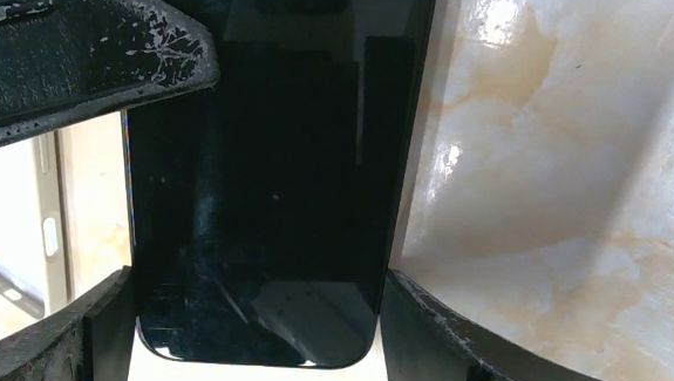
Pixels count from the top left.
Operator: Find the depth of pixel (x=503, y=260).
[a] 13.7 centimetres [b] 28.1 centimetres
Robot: a
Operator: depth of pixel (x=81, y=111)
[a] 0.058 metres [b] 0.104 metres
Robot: b
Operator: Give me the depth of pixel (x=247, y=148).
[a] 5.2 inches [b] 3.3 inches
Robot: a
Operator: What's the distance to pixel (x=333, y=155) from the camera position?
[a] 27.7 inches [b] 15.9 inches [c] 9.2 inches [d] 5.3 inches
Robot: d
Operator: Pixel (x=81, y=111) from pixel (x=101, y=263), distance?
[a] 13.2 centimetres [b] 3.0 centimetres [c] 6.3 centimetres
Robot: a
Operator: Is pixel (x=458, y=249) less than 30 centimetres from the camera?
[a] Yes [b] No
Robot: a
